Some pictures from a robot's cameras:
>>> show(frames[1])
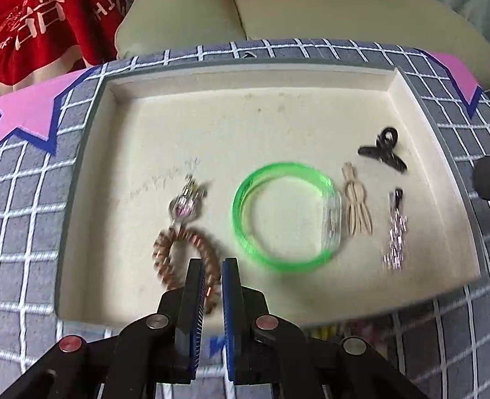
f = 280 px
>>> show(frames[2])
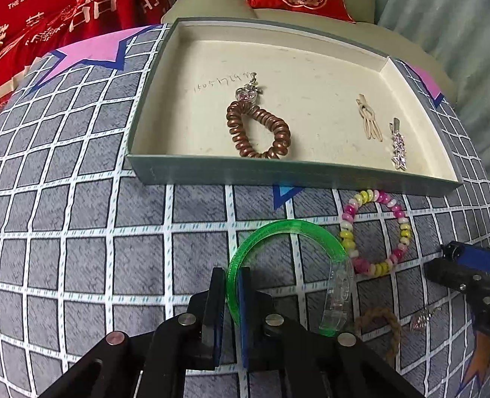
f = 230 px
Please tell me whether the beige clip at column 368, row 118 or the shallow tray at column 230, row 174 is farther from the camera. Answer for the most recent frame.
the beige clip
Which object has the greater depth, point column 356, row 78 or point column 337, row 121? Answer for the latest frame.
It's point column 356, row 78.
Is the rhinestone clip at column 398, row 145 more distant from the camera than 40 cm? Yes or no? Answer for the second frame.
no
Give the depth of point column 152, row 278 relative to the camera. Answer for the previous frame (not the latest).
Approximately 17 cm.
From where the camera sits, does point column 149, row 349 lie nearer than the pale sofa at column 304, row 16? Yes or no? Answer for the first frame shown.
yes
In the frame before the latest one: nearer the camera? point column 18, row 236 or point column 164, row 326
That would be point column 164, row 326.
